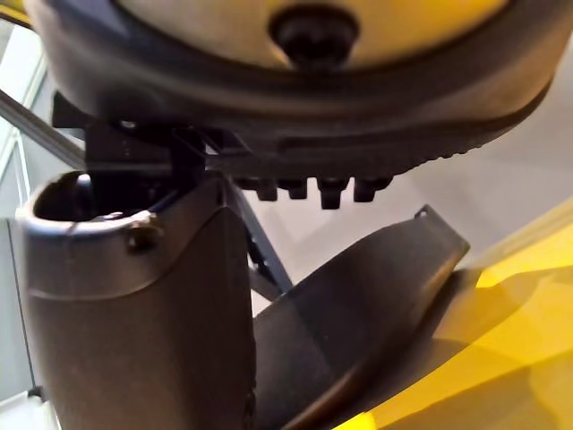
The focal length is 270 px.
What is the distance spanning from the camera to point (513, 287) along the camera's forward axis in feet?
0.36

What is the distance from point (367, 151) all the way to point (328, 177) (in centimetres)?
1.8

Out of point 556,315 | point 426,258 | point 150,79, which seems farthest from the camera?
point 426,258

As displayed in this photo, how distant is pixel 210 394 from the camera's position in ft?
0.20

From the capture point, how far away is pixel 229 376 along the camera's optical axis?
0.07m

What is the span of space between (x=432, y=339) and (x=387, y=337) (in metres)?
0.02

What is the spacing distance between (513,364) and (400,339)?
0.03m

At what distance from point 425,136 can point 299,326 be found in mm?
78

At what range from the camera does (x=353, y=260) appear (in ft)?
0.42

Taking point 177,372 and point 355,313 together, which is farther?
point 355,313

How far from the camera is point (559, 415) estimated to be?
0.235 ft

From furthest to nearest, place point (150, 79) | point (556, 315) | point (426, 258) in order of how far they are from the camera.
point (426, 258), point (556, 315), point (150, 79)

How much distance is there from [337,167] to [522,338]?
0.09 m

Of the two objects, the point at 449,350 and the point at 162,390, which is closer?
the point at 162,390

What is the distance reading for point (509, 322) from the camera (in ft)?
0.31

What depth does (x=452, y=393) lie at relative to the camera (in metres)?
0.08

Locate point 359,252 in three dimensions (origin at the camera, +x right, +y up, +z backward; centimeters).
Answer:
(3.3, -1.6, -13.3)

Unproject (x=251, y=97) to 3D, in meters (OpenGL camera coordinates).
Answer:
(-0.008, 0.023, -0.052)

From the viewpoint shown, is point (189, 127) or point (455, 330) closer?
point (189, 127)

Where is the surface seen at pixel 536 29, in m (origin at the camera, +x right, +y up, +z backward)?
(0.042, 0.032, -0.045)

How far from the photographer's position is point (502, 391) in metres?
0.08

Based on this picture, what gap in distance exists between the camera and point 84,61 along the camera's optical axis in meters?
0.05

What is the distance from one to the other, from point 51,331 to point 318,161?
2.57 inches
